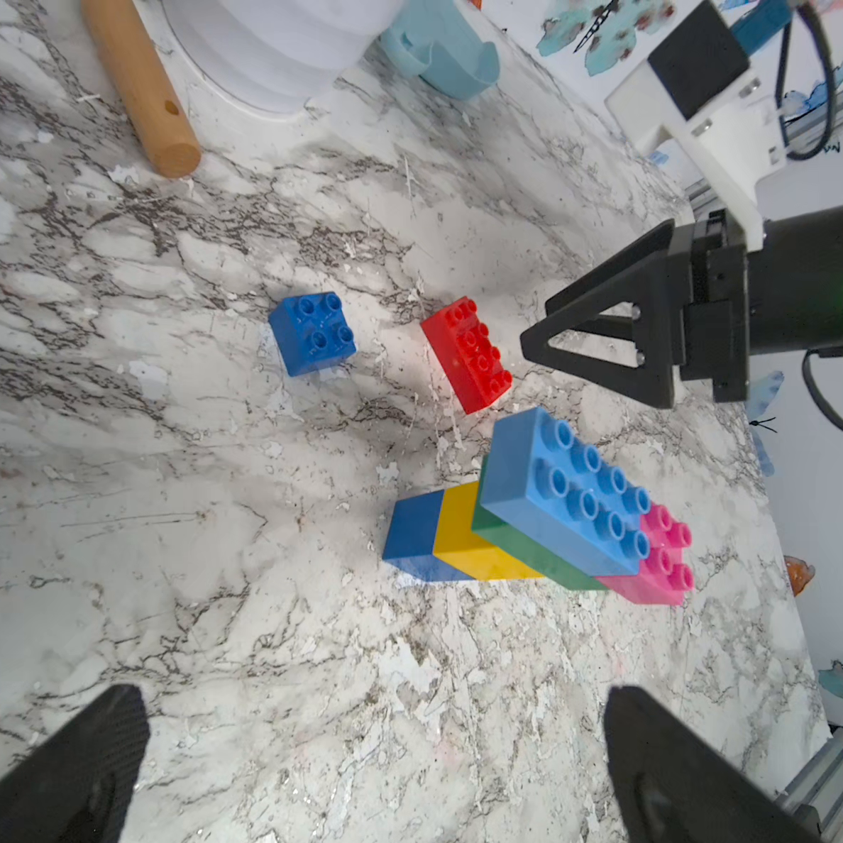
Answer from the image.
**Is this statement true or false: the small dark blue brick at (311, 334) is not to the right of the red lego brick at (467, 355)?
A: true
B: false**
A: true

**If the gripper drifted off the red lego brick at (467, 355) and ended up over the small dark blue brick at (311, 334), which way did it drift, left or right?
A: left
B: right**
A: left

